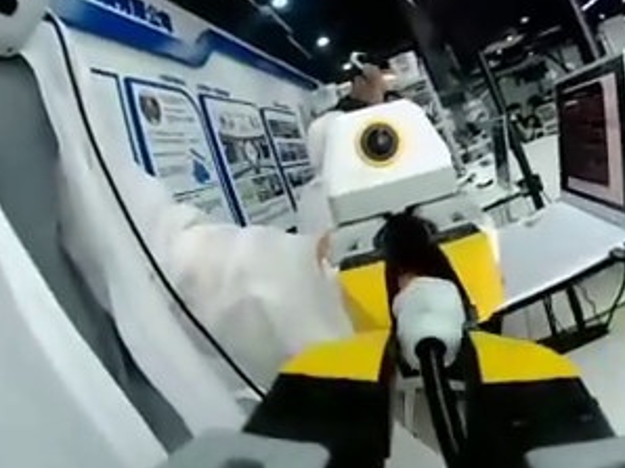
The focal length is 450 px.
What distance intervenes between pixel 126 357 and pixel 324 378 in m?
0.226

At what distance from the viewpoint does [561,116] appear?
0.719 metres

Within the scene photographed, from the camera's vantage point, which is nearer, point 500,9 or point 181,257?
point 181,257

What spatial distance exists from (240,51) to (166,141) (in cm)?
145.1

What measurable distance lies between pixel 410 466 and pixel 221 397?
6.71 inches

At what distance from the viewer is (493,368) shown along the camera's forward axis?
9.2 centimetres

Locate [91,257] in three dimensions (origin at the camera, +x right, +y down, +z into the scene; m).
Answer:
(-0.162, 0.024, 0.293)

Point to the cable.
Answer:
[439, 399]

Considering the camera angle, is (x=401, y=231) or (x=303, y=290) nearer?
(x=401, y=231)

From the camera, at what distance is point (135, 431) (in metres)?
0.222

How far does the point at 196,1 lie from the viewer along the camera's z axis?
9.362ft

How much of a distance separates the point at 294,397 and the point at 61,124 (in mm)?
289

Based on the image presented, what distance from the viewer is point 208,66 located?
2.861m

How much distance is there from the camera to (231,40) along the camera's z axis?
3.194 m

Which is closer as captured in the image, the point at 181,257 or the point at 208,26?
the point at 181,257

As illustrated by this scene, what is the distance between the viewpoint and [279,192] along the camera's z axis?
3.202 metres

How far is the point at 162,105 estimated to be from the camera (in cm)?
228.3

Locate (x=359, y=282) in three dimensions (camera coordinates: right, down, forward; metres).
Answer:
(0.018, 0.019, 0.176)

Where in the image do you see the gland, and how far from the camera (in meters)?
(433,313), 0.123 meters
